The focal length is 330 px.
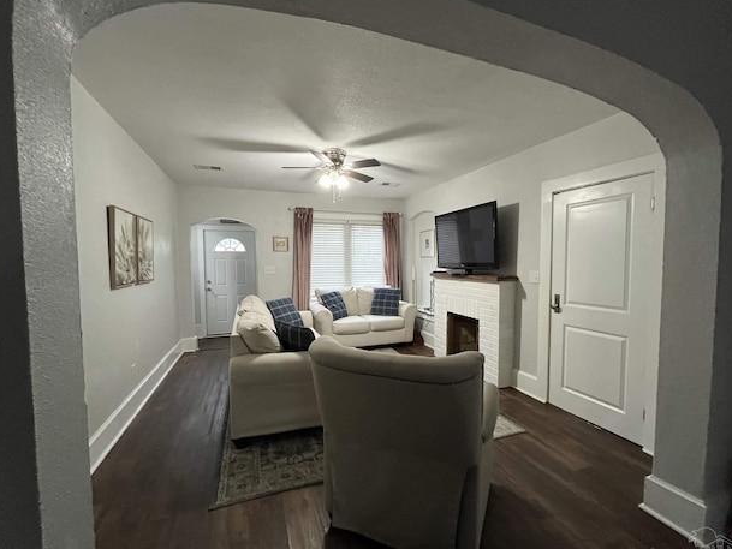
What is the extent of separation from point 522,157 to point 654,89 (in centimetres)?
209

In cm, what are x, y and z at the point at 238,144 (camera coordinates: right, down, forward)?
(-120, -122, 317)

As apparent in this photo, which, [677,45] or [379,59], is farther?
[379,59]

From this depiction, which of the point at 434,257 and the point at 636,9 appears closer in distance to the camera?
the point at 636,9

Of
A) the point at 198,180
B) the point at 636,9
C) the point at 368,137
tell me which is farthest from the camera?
the point at 198,180

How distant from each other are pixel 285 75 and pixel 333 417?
6.30ft

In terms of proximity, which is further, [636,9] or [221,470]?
[221,470]

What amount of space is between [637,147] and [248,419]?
11.1 ft

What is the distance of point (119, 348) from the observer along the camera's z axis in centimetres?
270

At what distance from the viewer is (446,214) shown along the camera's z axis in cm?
429

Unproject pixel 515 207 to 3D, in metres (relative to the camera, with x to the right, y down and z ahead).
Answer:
(1.57, -0.71, 3.48)

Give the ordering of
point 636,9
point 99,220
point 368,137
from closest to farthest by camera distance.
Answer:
1. point 636,9
2. point 99,220
3. point 368,137

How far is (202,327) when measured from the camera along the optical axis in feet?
20.4

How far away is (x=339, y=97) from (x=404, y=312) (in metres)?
3.57

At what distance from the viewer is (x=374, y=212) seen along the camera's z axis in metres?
5.88

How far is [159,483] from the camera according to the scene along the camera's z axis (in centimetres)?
200

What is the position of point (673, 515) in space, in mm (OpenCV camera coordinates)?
(1539, 1208, 1609)

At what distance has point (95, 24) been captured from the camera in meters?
0.86

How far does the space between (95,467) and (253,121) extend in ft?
8.66

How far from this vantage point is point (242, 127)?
276 cm

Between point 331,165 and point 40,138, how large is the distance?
2.90 meters

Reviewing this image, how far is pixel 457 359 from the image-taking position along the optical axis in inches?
49.2

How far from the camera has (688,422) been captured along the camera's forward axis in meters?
1.55
